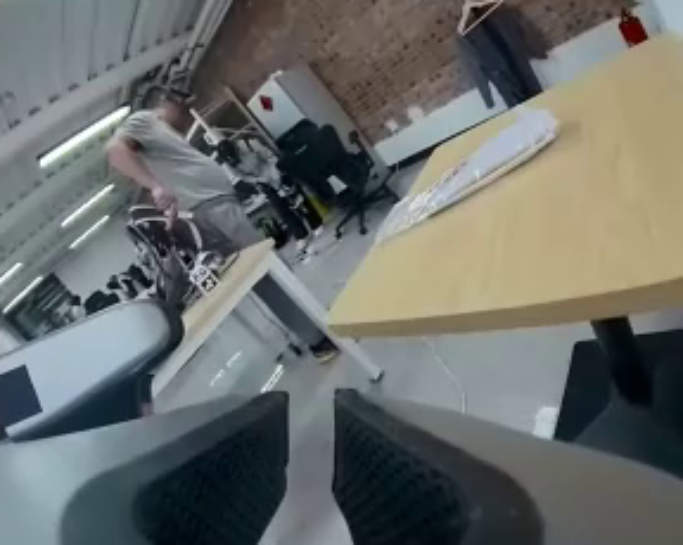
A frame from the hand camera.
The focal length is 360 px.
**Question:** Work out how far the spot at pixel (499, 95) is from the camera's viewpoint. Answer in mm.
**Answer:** Approx. 2453 mm.

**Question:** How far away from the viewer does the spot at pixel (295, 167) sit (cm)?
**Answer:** Approx. 255.2 cm.

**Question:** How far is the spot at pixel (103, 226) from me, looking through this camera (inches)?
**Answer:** Approx. 193.8 in.

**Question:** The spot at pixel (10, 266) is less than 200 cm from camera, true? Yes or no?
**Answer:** No.

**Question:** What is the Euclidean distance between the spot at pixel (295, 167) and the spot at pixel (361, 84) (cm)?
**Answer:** Approx. 128.4 cm.

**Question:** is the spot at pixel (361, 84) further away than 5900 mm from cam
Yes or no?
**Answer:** No.

